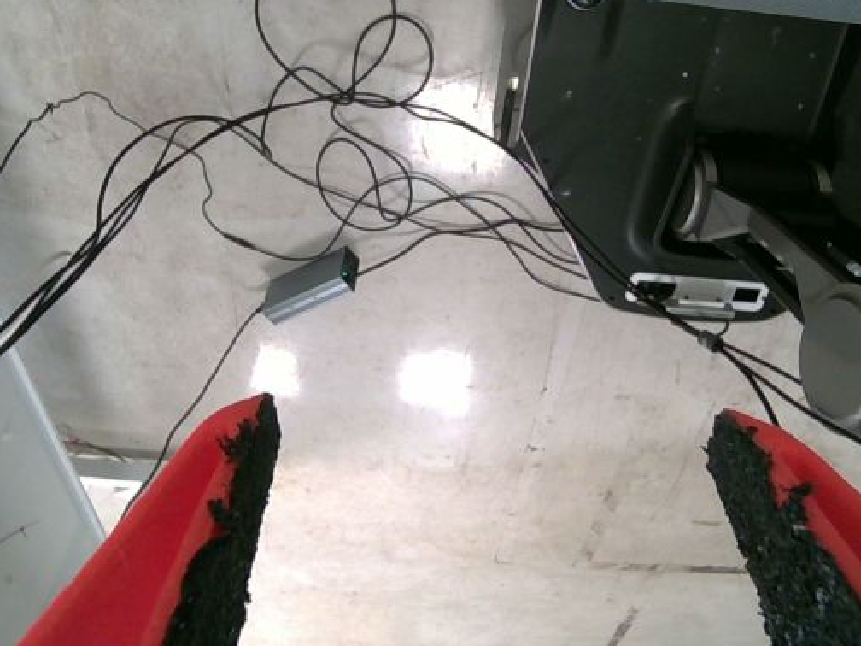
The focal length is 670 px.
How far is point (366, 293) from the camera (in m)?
1.48
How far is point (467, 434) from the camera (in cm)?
180.7
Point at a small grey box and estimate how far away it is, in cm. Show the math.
Pixel: (325, 279)
Edge pixels: (265, 304), (358, 264)
Span in the image = √((358 - 265)² + (304 - 264)²) = 101 px
Actual span ≈ 21.0 cm
Depth = focal length × actual span / span in the image = 670 × 21.0 / 101 = 139.3 cm
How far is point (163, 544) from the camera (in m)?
0.07
